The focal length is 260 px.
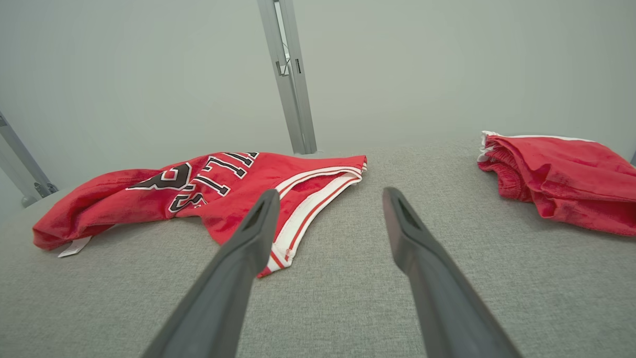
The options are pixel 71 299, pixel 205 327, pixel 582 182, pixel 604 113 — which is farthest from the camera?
pixel 604 113

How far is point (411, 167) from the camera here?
36.8 cm

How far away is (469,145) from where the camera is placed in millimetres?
412

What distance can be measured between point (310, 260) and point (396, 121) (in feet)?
1.883

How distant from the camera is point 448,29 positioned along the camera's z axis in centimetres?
59.3

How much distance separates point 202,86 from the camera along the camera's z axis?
0.718 meters

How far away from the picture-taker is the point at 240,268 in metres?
0.073

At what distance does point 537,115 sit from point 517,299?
70.5 cm

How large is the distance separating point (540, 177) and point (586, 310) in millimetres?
117

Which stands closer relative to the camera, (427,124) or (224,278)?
(224,278)

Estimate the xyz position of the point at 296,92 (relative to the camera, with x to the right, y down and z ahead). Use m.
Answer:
(-0.058, -0.236, 0.705)

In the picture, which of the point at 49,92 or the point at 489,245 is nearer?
the point at 489,245

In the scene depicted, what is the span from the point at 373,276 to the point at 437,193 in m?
0.142

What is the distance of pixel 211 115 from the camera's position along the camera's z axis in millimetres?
759

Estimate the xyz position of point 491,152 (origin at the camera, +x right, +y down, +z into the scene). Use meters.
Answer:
(0.218, -0.034, 0.318)

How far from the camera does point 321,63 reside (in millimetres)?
660

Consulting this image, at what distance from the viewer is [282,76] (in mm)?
687

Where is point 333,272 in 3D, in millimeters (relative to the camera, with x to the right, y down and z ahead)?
(14, 84, 232)

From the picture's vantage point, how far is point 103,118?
799 mm

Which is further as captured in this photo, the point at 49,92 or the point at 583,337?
the point at 49,92

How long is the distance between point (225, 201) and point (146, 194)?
0.361ft

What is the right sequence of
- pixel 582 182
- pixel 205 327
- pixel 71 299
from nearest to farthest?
pixel 205 327 < pixel 582 182 < pixel 71 299

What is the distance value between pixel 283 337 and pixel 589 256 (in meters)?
0.263
